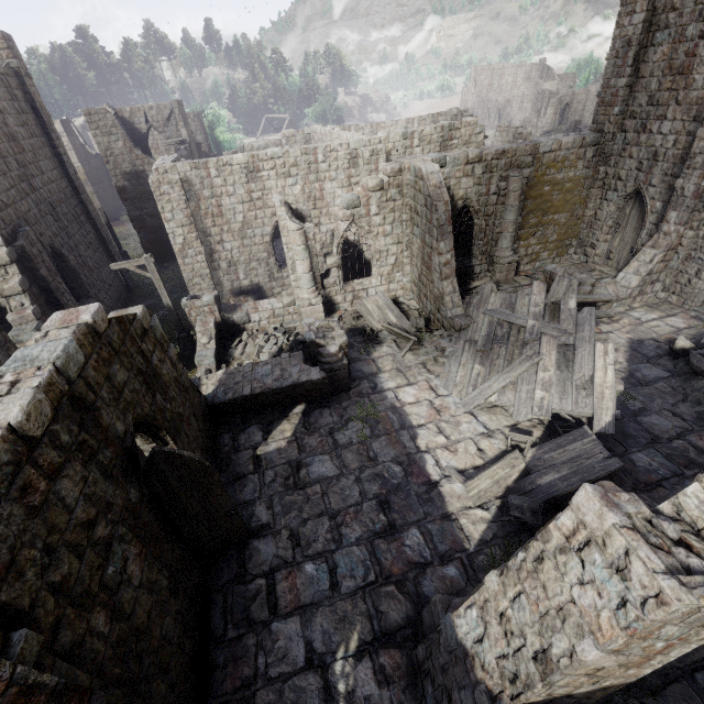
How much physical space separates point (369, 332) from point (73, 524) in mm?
12243

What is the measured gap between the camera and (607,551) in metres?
4.00

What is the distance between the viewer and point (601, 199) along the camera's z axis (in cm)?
1738

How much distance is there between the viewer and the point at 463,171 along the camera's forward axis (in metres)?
15.2

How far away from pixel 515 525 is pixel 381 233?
483 inches

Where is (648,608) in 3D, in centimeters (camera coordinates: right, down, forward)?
(295, 256, 350)

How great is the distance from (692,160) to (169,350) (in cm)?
1919

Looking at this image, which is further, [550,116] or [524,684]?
[550,116]

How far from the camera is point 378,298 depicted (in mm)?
15984

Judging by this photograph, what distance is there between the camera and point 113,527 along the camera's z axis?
5.14m

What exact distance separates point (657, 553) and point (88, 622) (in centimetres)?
665

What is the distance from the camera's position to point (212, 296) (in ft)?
49.3

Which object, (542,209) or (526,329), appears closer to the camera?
(526,329)

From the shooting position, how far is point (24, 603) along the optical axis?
11.4 ft

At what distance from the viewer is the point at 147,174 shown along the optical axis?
26438 mm

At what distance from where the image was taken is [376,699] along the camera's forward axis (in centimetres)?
607

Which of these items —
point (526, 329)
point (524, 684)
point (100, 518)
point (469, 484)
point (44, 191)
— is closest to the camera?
point (524, 684)

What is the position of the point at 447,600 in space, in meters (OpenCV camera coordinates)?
(1.78, 4.63, 6.57)

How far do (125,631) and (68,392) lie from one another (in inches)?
134

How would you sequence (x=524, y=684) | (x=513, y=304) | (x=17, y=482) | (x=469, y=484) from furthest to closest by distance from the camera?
(x=513, y=304) > (x=469, y=484) > (x=524, y=684) > (x=17, y=482)

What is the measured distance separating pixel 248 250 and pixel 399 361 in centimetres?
1021

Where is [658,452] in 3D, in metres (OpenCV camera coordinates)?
(8.20, 2.69, 9.42)

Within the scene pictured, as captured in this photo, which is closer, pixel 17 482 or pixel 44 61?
pixel 17 482
